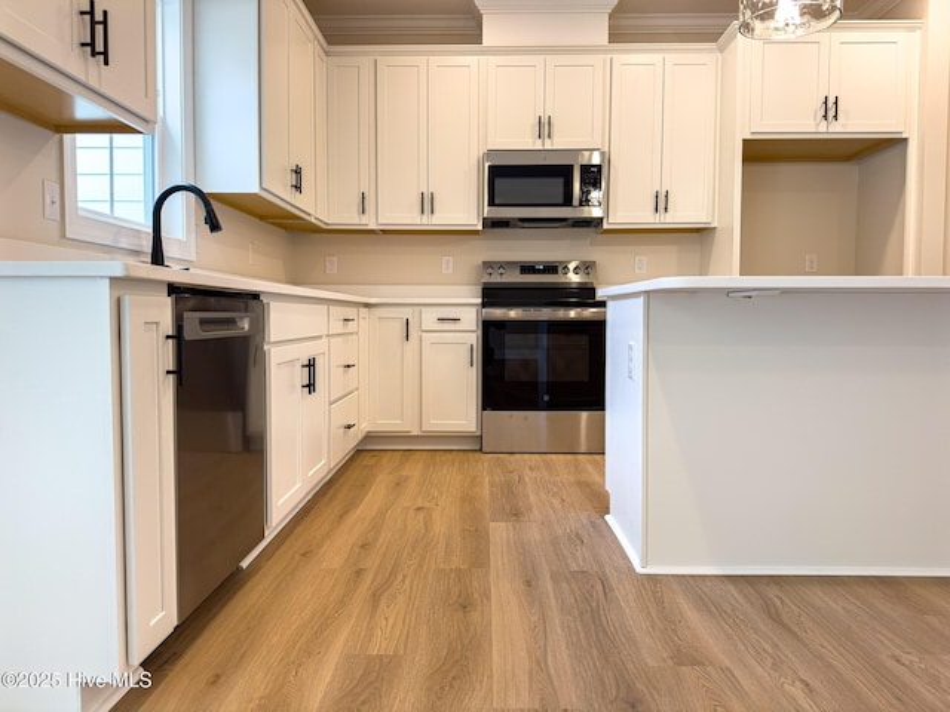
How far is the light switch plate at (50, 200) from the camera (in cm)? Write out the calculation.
Edges: (50, 180), (51, 220)
Actual size ≈ 11.3 cm
Size in pixels = √((51 - 50)² + (220 - 180)²) = 40 px
Focal length ≈ 580 px
Distance from the camera = focal length × actual size / size in pixels = 580 × 11.3 / 40 = 163.8 cm
